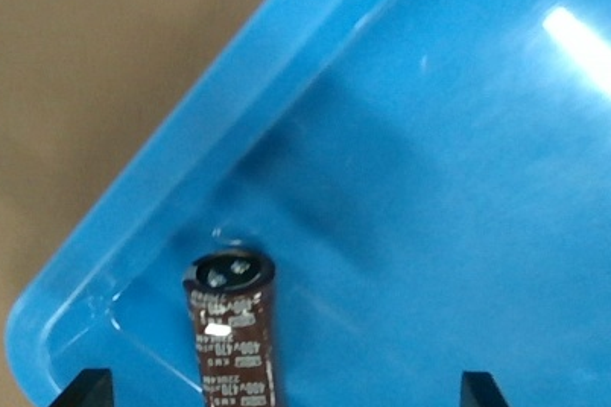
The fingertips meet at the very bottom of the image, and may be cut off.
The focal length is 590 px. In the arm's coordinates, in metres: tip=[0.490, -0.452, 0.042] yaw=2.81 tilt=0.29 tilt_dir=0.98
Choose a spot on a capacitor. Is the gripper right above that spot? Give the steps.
Capacitor: at (234, 340)
Where the gripper would land: (304, 309)
Offset right in the image ≈ -0.020 m
Offset up in the image ≈ 0.000 m
Image right, in the arm's axes = (cos(yaw), sin(yaw)) = (cos(2.81), sin(2.81)) = (-0.946, 0.326)
Image up, in the arm's axes = (-sin(yaw), cos(yaw)) = (-0.326, -0.946)
Move = offset right × image right + offset up × image up = -0.020 × (-0.946, 0.326) + 0.000 × (-0.326, -0.946) = (0.019, -0.007) m
Goal = tip + move = (0.490, -0.452) + (0.019, -0.007) = (0.509, -0.459) m
Length of the move = √(0.019² + (-0.007)²) = 0.02025 m
Lined up (within 0.02 m)? 0.02025 ≥ 0.02, so no
